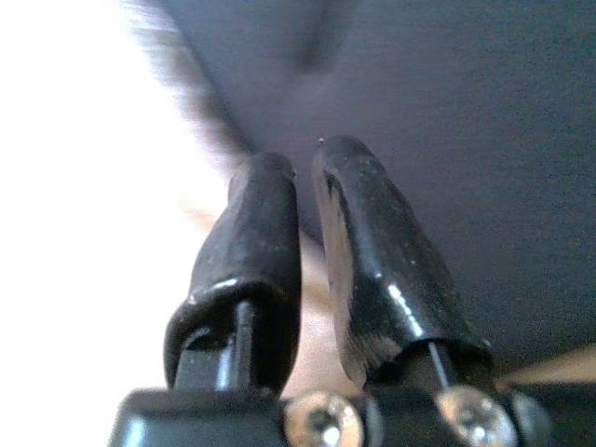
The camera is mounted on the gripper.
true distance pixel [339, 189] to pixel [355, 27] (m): 0.23
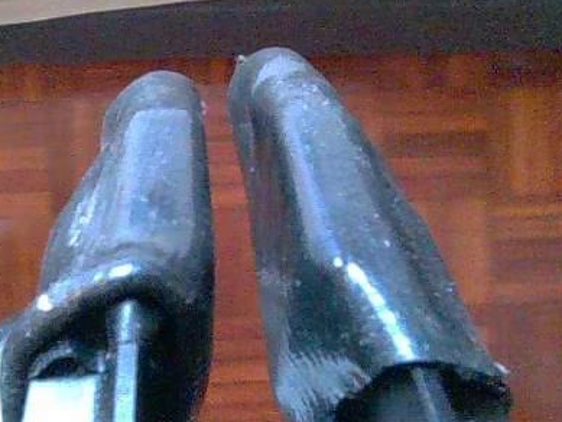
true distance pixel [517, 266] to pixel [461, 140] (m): 0.17
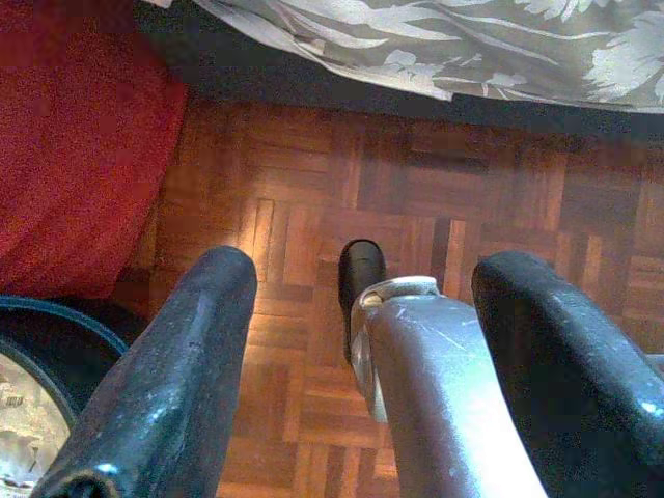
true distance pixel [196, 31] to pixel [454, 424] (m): 0.41
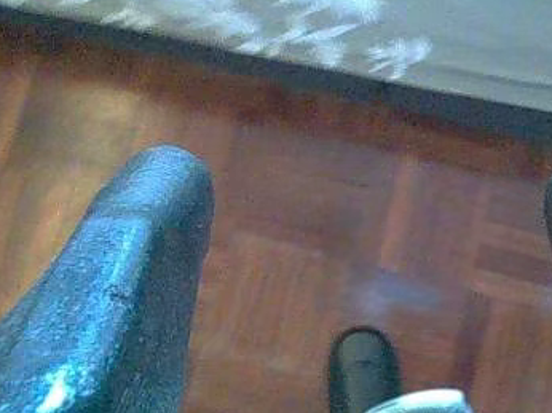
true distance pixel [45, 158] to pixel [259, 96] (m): 0.24
